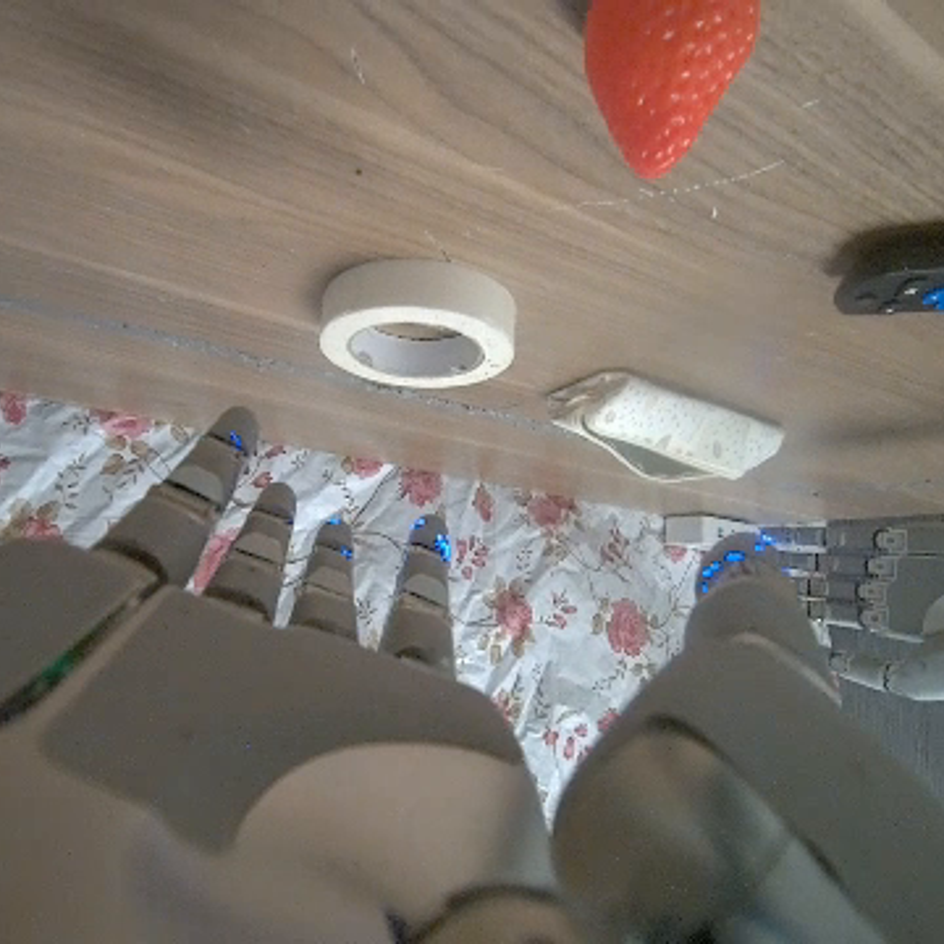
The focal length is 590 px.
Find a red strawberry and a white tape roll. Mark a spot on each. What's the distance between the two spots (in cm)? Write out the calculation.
Red strawberry: pixel (667, 43), depth ≈ 13.3 cm
White tape roll: pixel (420, 315), depth ≈ 29.5 cm
Gap in the image plane ≈ 4.8 cm
Depth gap = 29.5 − 13.3 = 16.2 cm
Distance = √(gap in the image plane² + depth gap²) = √(4.8² + 16.2²) = 16.9 cm
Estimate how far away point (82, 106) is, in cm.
21.1
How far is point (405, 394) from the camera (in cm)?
49.1
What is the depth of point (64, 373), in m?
0.51
